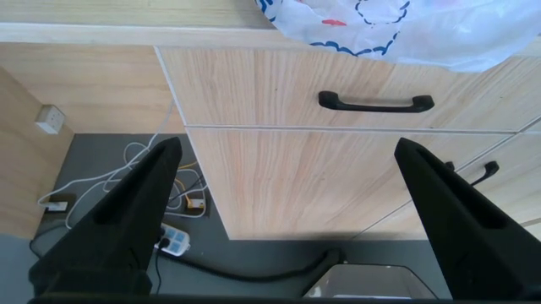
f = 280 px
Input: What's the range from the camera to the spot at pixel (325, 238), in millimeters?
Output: Close to 976 millimeters.
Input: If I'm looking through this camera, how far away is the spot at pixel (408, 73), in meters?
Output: 0.283 meters.
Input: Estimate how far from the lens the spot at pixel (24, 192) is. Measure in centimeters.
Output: About 93.3 centimeters.
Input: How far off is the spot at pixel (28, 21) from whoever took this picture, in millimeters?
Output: It's roughly 217 millimeters from the lens.
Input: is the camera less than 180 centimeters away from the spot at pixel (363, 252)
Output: yep
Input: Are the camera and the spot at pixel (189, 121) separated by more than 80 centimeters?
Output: nope
